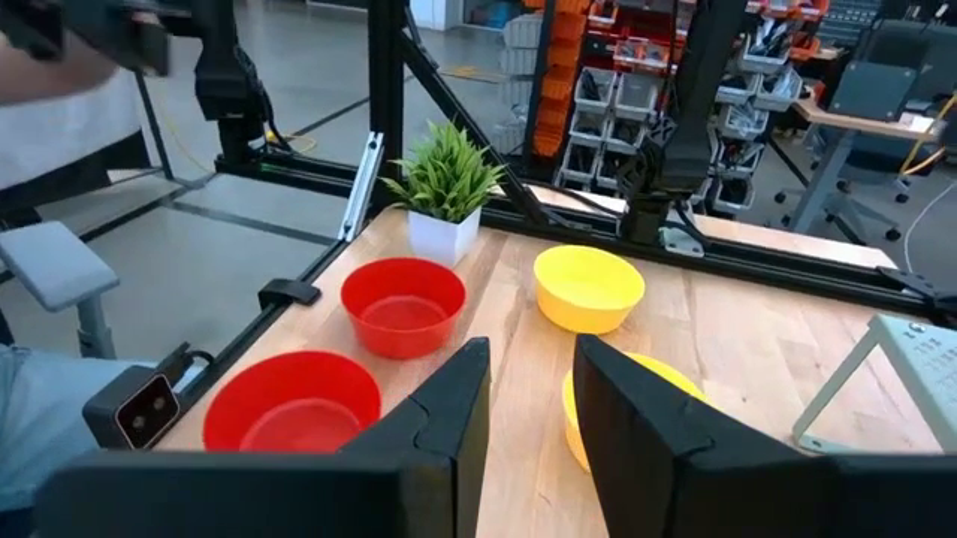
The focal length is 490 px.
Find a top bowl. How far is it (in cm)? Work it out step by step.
Location: (589, 290)
Opposite edges: (537, 285), (641, 294)
Apparent size = √((641 − 537)² + (294 − 285)²) = 104 px
True size ≈ 11.0 cm
Depth = focal length × true size / apparent size = 490 × 11.0 / 104 = 51.8 cm
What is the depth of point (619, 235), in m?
0.650
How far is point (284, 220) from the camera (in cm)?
214.3
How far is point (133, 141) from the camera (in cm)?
226.2
